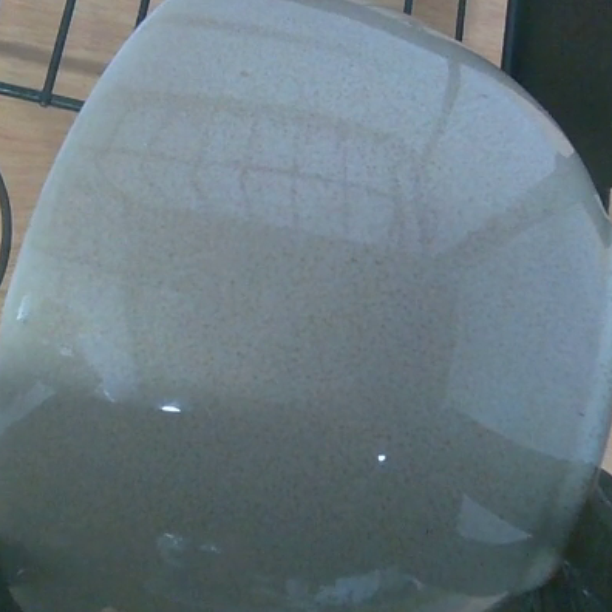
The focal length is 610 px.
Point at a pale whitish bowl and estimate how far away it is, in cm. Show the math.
Pixel: (319, 308)
Edges: (18, 261), (611, 419)
Apparent size = √((611 - 18)² + (419 - 261)²) = 614 px
Real size ≈ 7.1 cm
Distance from the camera = focal length × real size / apparent size = 610 × 7.1 / 614 = 7.1 cm
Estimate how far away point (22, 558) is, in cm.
6.8
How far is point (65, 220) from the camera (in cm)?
6.6
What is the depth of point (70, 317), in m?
0.064
